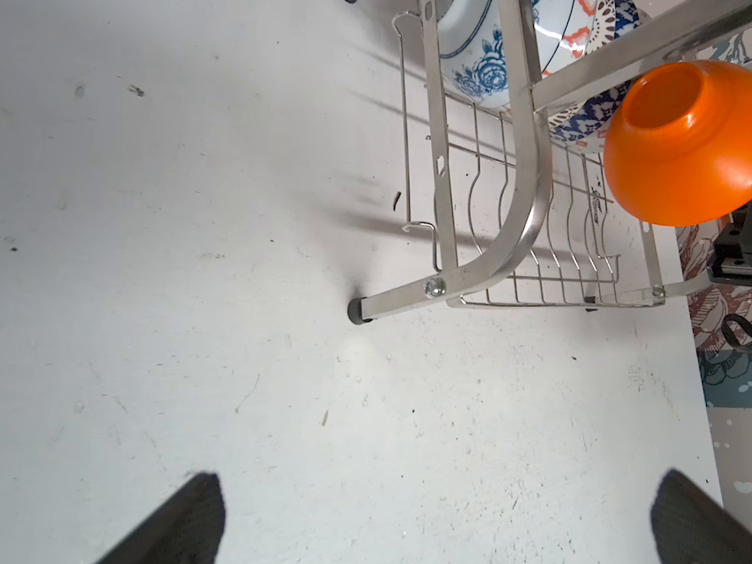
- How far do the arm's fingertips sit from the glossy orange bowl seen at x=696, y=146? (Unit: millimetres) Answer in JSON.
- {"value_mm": 245}
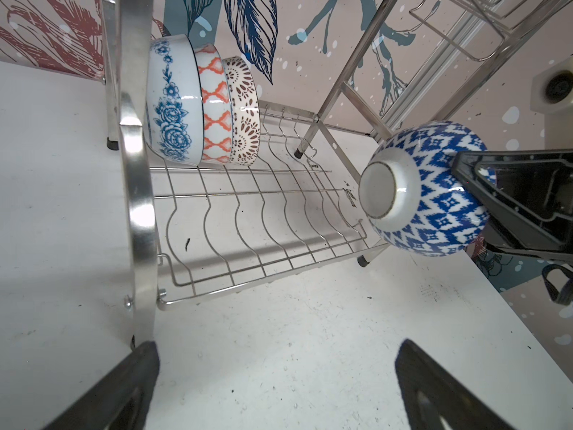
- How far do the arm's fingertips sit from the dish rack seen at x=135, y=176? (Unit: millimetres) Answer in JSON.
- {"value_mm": 98}
